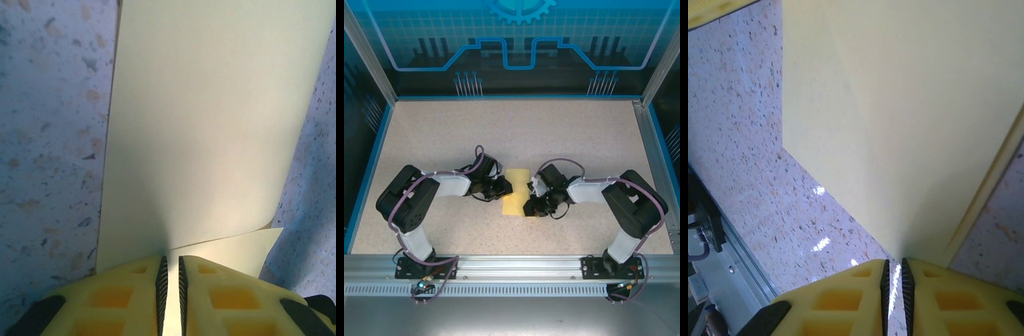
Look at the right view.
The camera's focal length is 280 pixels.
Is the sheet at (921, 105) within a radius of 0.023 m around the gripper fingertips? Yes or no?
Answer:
No.
